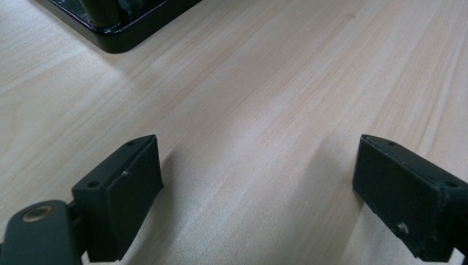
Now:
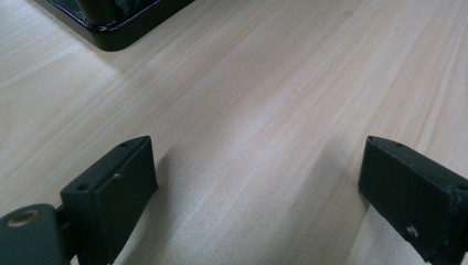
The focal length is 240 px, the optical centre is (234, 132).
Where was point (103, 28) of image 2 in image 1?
[107, 30]
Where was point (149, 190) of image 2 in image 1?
[155, 189]
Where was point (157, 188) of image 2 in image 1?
[162, 187]
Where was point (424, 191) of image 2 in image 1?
on the gripper
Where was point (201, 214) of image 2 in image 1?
[205, 215]
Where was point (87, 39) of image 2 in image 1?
[92, 41]
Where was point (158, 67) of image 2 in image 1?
[162, 69]
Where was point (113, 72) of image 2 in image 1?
[117, 74]
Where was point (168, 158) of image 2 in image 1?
[172, 159]
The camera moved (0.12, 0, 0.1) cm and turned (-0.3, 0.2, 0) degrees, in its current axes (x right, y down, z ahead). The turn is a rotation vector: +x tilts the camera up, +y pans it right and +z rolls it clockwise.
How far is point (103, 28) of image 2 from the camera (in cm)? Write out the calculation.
In image 1: (107, 30)
Lens distortion: small
With the camera's turn undone = (107, 30) rotated by (0.3, -0.2, 0) degrees = (106, 28)
Shift in x = 106 - 103 = 3 px, too small to triangulate
Depth: about 12.6 cm
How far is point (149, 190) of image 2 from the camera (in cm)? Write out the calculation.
In image 1: (155, 189)
Lens distortion: small
With the camera's turn undone = (155, 189) rotated by (0.3, -0.2, 0) degrees = (154, 188)
Shift in x = 154 - 149 = 5 px, too small to triangulate
Depth: about 8.7 cm
